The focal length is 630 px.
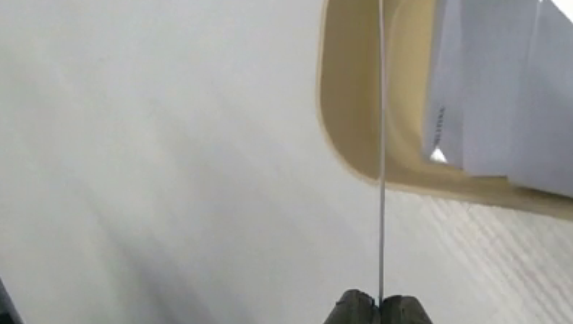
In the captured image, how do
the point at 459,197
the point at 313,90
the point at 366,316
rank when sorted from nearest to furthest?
the point at 366,316
the point at 459,197
the point at 313,90

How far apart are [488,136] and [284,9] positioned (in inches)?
5.31

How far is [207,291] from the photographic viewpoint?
1.253 feet

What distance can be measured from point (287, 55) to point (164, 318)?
19.2 cm

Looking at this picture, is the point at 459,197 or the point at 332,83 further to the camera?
the point at 332,83

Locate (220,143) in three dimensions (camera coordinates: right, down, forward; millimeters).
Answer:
(-35, -9, 367)

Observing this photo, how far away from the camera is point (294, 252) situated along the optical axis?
1.097 feet

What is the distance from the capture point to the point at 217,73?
366mm

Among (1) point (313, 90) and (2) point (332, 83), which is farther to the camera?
(1) point (313, 90)

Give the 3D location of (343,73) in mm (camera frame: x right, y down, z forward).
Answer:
(25, -37, 267)

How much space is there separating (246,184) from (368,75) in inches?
4.31

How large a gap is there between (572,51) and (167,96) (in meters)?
0.24

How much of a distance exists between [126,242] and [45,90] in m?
0.13

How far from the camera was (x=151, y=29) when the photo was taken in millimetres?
402

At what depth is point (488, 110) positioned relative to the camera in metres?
0.25

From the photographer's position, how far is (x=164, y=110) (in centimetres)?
39.8

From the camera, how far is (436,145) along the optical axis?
0.26m

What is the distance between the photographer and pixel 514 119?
0.783ft

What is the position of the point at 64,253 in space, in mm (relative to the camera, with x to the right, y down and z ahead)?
(-159, 68, 482)

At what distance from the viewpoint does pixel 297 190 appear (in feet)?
1.09

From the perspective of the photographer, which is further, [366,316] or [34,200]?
[34,200]

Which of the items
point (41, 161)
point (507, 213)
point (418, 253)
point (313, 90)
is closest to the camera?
point (507, 213)

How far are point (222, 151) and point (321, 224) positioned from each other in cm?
8.0
